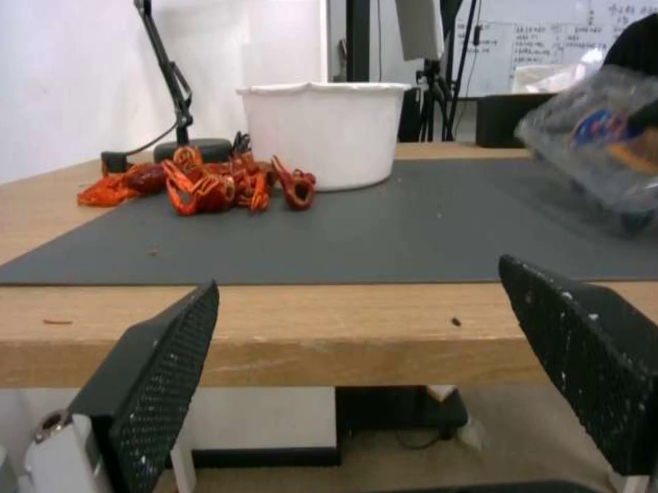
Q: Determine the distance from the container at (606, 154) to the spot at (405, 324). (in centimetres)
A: Approximately 24.7 centimetres
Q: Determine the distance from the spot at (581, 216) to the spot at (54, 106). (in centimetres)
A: Approximately 102.3 centimetres
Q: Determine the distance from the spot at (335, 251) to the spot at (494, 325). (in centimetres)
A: Approximately 11.8 centimetres
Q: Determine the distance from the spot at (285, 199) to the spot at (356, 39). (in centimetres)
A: Approximately 61.9 centimetres
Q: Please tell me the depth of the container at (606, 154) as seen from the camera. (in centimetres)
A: Approximately 28.8 centimetres
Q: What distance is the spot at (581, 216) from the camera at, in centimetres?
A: Approximately 30.9 centimetres
